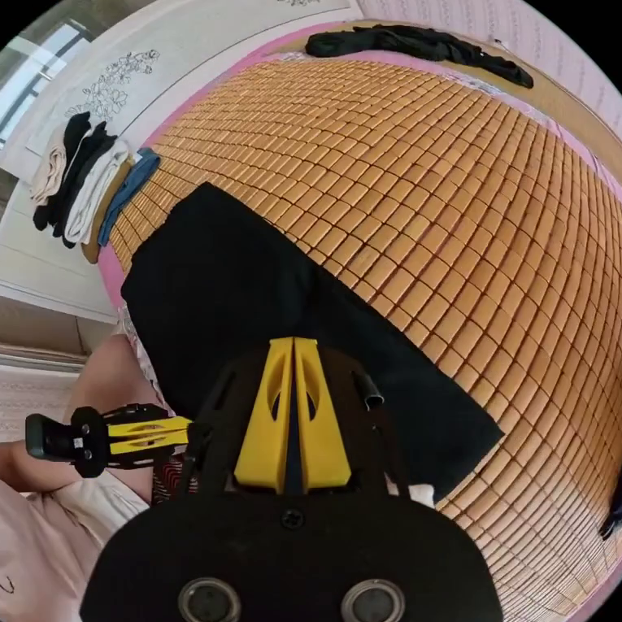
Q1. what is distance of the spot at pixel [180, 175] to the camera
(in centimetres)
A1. Roughly 43.1 centimetres.

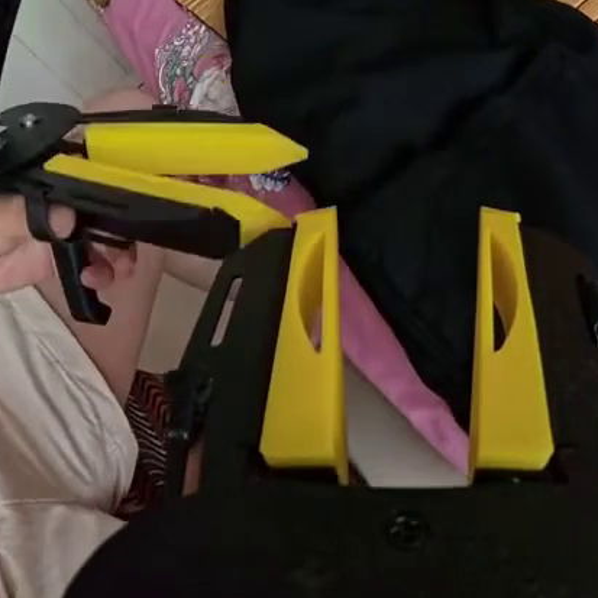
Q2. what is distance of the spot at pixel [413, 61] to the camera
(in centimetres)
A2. Roughly 26.5 centimetres.

